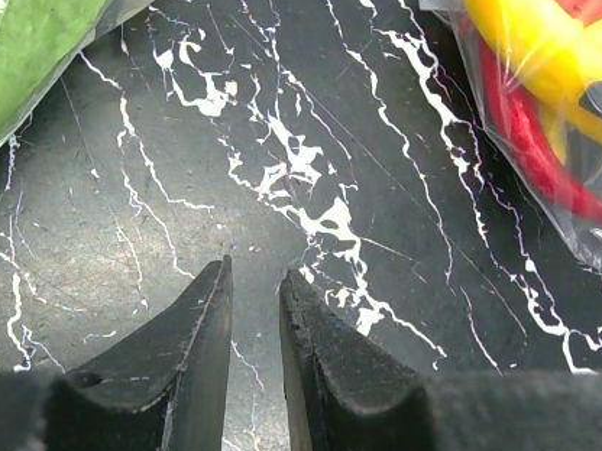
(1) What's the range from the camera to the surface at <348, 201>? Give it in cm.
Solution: The surface at <348, 201> lies at roughly 29cm from the camera.
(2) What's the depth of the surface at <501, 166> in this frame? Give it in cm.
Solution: From where the picture was taken, the surface at <501, 166> is about 33cm away.
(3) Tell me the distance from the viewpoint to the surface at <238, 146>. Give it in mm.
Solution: The surface at <238, 146> sits 267mm from the camera.
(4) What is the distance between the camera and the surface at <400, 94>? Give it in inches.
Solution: The surface at <400, 94> appears at a camera distance of 12in.
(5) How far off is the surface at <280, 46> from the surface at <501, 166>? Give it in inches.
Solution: Straight-line distance, the surface at <501, 166> to the surface at <280, 46>: 6in.
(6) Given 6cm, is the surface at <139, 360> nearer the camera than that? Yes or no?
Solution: No
